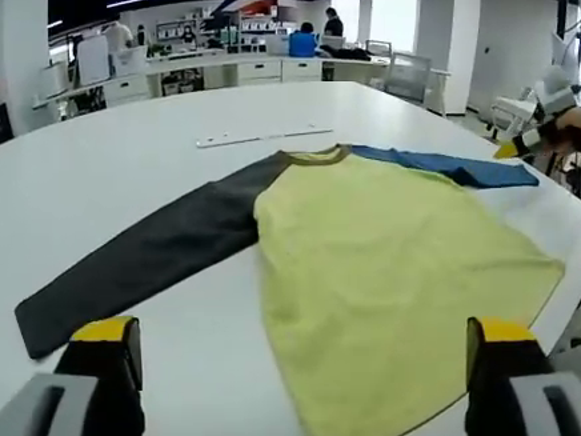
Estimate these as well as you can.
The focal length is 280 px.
- Find the difference in distance from the camera, point (448, 67) versus point (520, 306).
- 3020 millimeters.
- Straight-line distance, the tabletop at (61, 196) to point (520, 306)?
- 717 millimeters.
- camera to the tabletop at (61, 196) distance pls
- 404 millimeters.
- What is the range offset of point (367, 35) behind point (471, 76)?
- 1506 millimeters.
